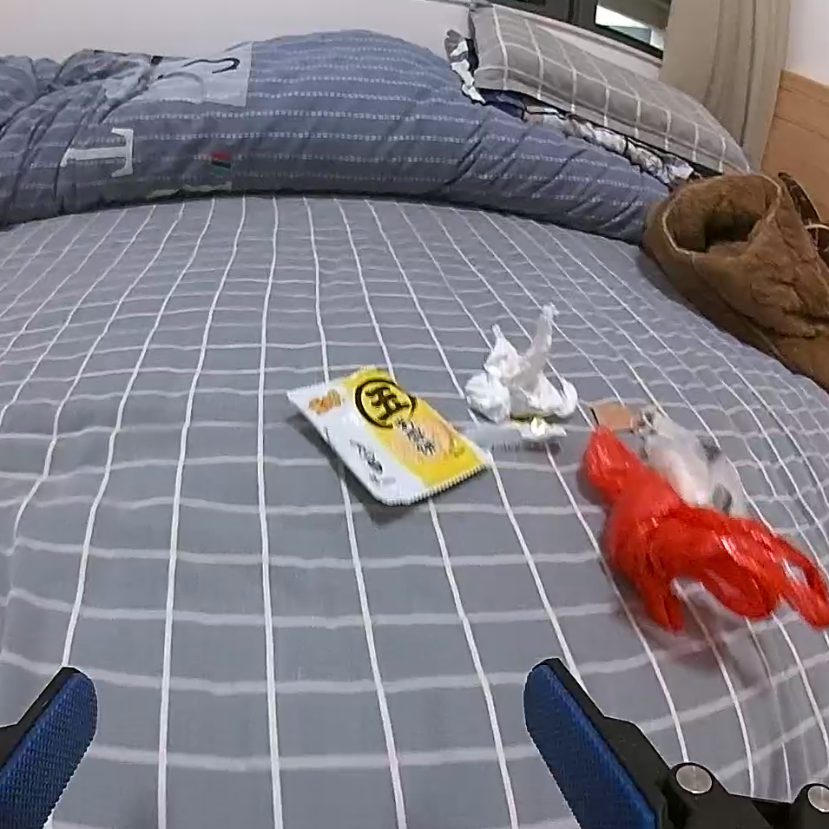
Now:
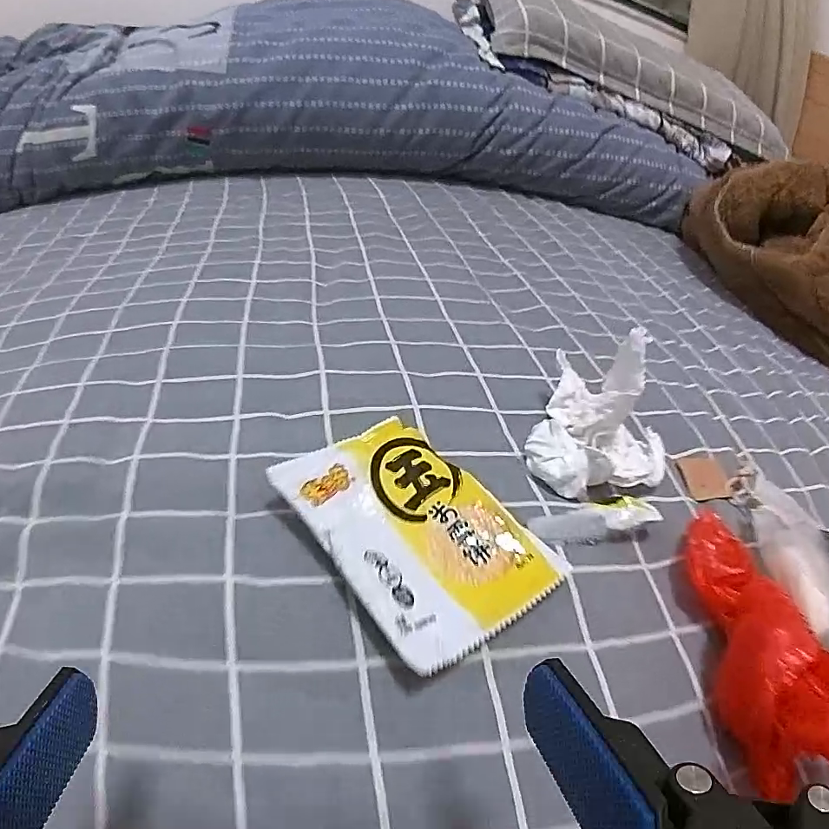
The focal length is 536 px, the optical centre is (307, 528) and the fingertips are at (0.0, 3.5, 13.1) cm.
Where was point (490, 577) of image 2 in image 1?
[434, 461]
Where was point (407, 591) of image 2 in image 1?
[377, 464]
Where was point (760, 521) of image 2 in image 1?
[653, 442]
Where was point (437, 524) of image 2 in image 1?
[399, 430]
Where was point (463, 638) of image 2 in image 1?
[415, 492]
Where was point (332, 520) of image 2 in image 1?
[329, 422]
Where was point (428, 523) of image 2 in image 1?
[393, 429]
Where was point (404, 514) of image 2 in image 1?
[377, 423]
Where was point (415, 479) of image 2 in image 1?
[385, 403]
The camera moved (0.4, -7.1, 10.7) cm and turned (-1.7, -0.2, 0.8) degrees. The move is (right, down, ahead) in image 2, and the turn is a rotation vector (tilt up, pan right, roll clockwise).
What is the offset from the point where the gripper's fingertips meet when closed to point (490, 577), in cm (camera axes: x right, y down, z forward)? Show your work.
Same point in image 1: (434, 461)
Lens distortion: small
Corrected for the turn = (434, 461) rotated by (1.7, 0.2, -0.8) degrees = (435, 443)
Shift in y = 443 - 577 = -134 px
Pixels from centre = 443 - 528 = -85 px
Depth = (focal length * move down - pixels from centre * move ahead) / shift = (536 * (-7.1) - (-85) * 10.7) / (-134) = (-3805.6 - (-909.5)) / (-134) = -2896.1 / (-134) = 21.6 cm
Right of the camera: about 7.7 cm
Down from the camera: about 2.1 cm
From the fingertips = (right, down, depth) - fingertips = (7.7, 2.1, 21.6) - (0.0, 3.5, 13.1) = (7.7, -1.4, 8.5) cm
Between the fingers? no
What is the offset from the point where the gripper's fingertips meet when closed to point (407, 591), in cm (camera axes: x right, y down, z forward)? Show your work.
Same point in image 1: (377, 464)
Lens distortion: small
Corrected for the turn = (377, 464) rotated by (1.7, 0.2, -0.8) degrees = (378, 447)
Shift in y = 447 - 591 = -144 px
Pixels from centre = 447 - 528 = -81 px
Depth = (focal length * move down - pixels from centre * move ahead) / shift = (536 * (-7.1) - (-81) * 10.7) / (-144) = (-3805.6 - (-866.7)) / (-144) = -2938.9 / (-144) = 20.4 cm
Right of the camera = (x - centre x) * depth / focal length = (407 - 307) * 20.4 / 536 = 3.8 cm
Down from the camera = (y - centre y) * depth / focal length = (591 - 528) * 20.4 / 536 = 2.4 cm
From the fingertips = (right, down, depth) - fingertips = (3.8, 2.4, 20.4) - (0.0, 3.5, 13.1) = (3.8, -1.1, 7.3) cm
Between the fingers? no
